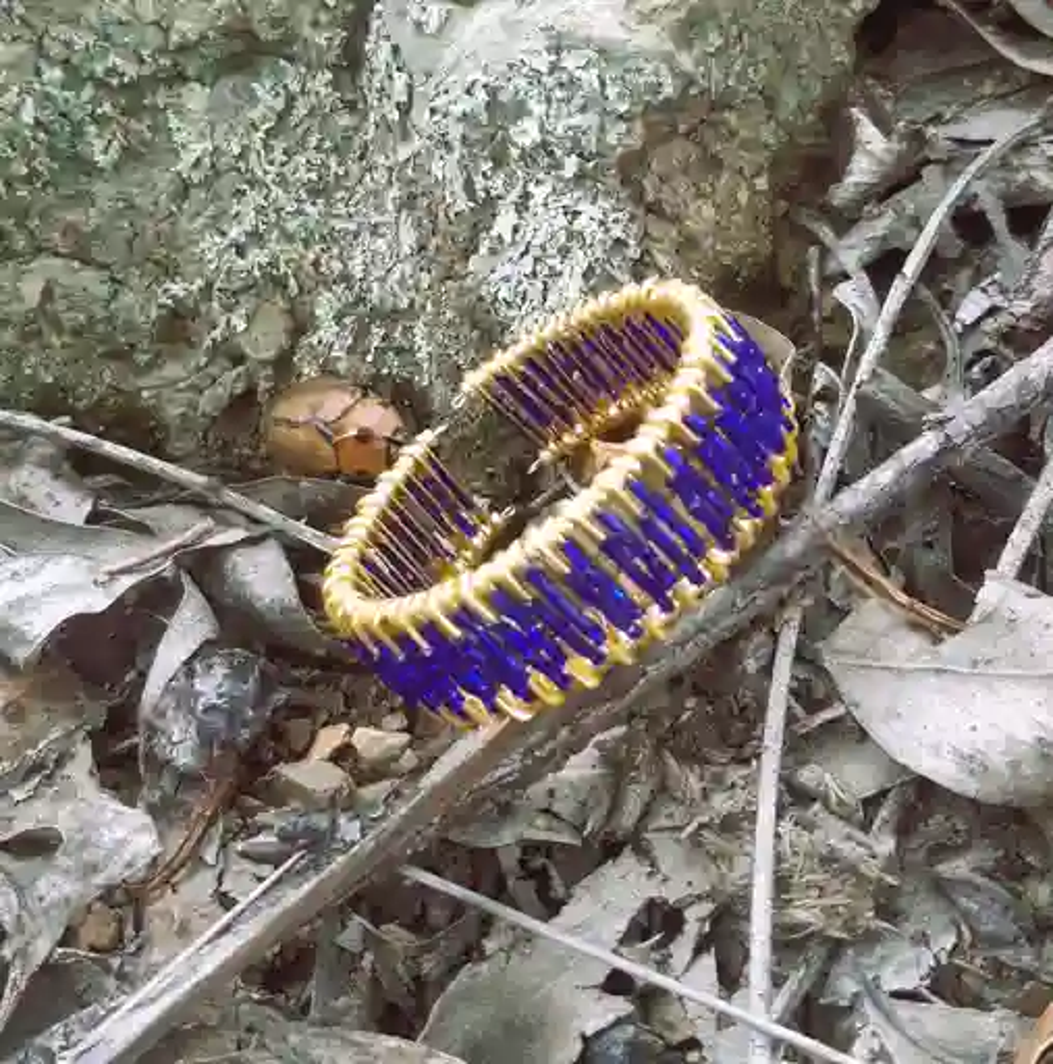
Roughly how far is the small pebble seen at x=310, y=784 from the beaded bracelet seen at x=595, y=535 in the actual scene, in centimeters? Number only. 5
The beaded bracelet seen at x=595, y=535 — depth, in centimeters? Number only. 28
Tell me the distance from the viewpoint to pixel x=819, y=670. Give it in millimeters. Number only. 287
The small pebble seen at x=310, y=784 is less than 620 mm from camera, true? yes
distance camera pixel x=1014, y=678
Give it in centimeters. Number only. 27
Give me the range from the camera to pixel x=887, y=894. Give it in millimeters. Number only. 271
